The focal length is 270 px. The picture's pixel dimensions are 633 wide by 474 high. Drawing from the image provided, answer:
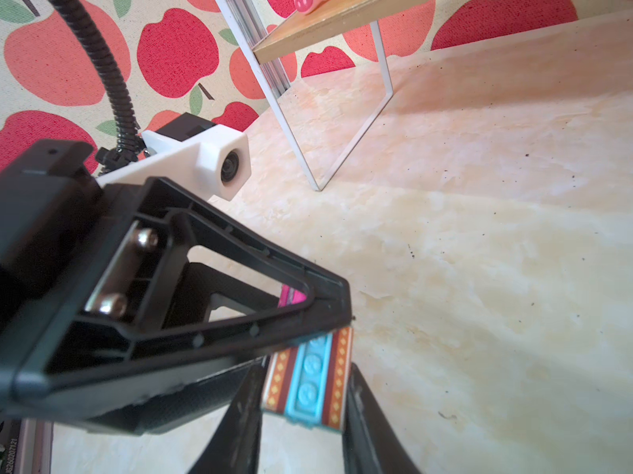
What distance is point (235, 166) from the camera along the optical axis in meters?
0.141

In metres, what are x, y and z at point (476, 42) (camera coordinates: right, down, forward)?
(0.237, -0.271, 0.404)

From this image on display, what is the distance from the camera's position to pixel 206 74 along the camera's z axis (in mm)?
602

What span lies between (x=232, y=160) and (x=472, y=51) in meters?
0.429

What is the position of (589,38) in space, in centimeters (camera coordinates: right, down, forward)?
(29.7, -20.2, 30.3)

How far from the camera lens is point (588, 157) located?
219 mm

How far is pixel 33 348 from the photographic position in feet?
0.200

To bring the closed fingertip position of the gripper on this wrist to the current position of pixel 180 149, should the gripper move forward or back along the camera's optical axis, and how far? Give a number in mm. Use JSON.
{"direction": "forward", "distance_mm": 32}

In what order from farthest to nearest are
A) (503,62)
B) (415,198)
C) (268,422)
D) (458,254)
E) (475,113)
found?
(503,62), (475,113), (415,198), (458,254), (268,422)

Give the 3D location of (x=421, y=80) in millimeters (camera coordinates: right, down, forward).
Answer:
(157, -221, 406)

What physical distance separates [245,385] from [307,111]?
526mm

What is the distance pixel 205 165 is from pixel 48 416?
4.09 inches

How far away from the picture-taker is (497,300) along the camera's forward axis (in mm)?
183

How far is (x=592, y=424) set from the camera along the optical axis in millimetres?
136

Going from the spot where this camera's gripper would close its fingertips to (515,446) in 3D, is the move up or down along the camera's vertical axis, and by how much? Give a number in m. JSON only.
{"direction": "down", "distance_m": 0.048}

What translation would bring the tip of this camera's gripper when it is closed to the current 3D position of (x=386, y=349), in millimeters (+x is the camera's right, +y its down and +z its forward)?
(54, 25, 96)

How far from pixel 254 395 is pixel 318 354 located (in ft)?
0.080

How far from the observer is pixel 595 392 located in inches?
5.57

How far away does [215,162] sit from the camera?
0.129 meters

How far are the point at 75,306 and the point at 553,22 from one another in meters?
0.542

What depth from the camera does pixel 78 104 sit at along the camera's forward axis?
45.9cm

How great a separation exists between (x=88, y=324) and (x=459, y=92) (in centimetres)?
41.6

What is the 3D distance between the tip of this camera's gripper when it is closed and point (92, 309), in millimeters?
68

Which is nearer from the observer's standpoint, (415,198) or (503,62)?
(415,198)

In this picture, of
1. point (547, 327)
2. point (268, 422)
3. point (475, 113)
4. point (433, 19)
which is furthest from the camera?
point (433, 19)

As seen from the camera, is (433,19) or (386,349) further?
(433,19)

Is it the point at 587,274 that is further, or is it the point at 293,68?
the point at 293,68
